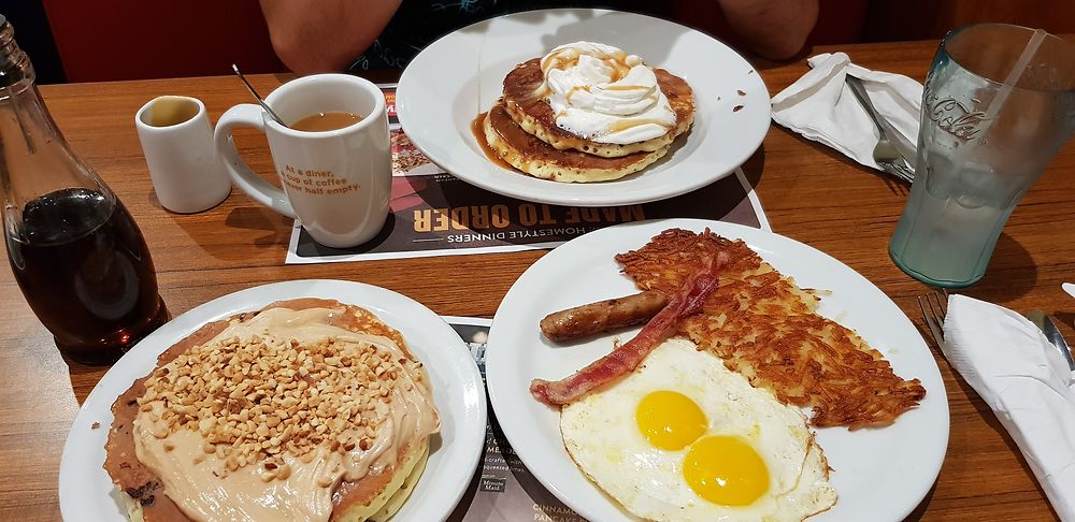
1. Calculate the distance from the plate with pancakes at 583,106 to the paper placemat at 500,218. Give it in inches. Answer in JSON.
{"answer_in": 4.1}
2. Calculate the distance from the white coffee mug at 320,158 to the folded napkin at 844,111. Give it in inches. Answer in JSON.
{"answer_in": 16.5}
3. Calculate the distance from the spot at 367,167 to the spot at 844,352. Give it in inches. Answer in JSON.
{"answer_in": 12.0}
